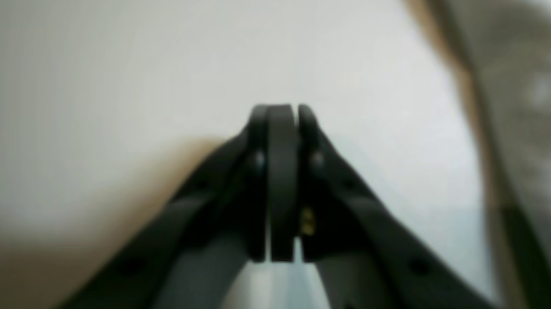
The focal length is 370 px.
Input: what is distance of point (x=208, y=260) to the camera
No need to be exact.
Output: Somewhere near 8 cm.
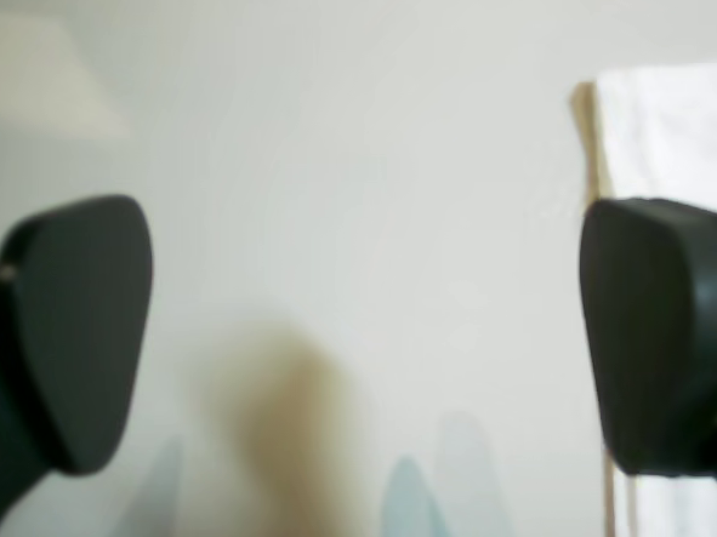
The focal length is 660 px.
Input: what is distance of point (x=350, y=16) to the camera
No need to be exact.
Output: Somewhere near 28 cm.
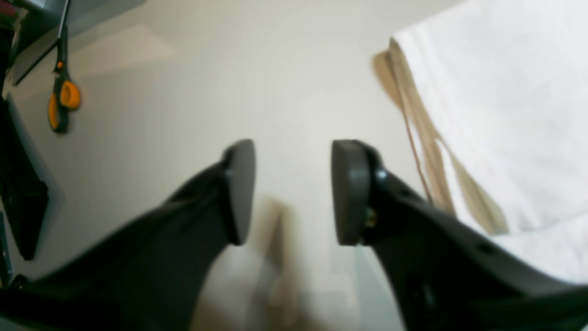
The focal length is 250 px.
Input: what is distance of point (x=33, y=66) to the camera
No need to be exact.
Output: Somewhere near 47 cm.
